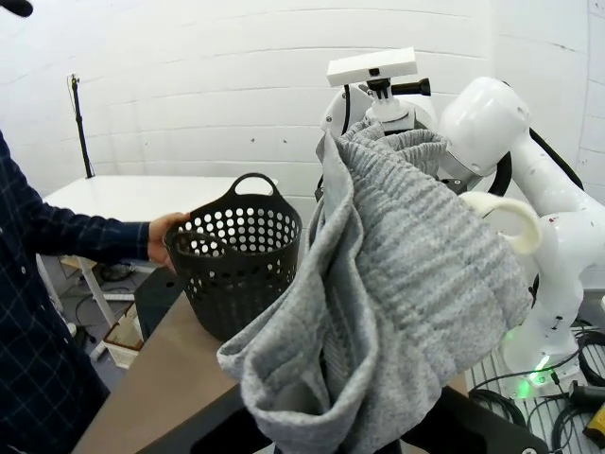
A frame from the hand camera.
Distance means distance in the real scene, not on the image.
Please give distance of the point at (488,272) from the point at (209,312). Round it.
0.52 m

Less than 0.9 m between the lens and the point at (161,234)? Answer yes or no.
Yes

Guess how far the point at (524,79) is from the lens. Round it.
1.28 m

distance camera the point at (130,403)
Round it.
0.46 m

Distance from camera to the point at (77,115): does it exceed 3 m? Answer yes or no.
No

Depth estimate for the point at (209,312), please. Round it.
0.55 m

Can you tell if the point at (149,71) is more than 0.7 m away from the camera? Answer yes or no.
Yes

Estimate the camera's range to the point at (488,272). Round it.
0.10 m

